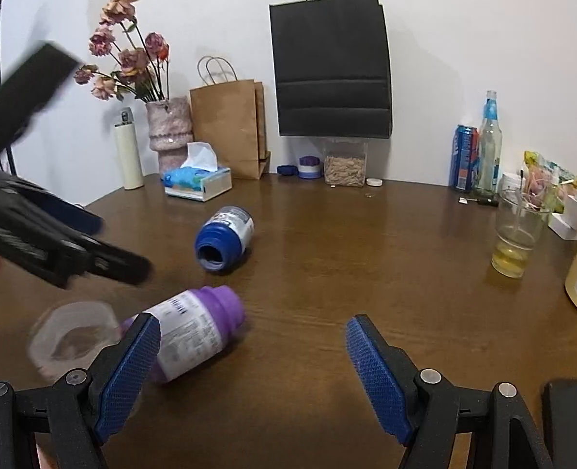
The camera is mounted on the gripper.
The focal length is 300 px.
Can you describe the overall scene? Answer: A brown table stands against a white wall, with a paper bag, a vase of flowers, a pack of tissues and some drink containers on it. Two bottles or containers with blue and purple ends lie on their sides, and black gripper fingers with blue pads reach in from the bottom. Another blurry black gripper or robot part is on the left.
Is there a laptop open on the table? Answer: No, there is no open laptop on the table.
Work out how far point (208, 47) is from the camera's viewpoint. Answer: It's about 27 inches away.
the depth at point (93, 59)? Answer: That's 31 inches.
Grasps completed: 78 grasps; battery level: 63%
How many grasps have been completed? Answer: 78 grasps have been completed.
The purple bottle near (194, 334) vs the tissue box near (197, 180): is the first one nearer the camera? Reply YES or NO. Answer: YES
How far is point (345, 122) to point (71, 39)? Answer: They're about 44 inches apart.
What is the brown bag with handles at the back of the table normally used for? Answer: Carrying shopping or other items
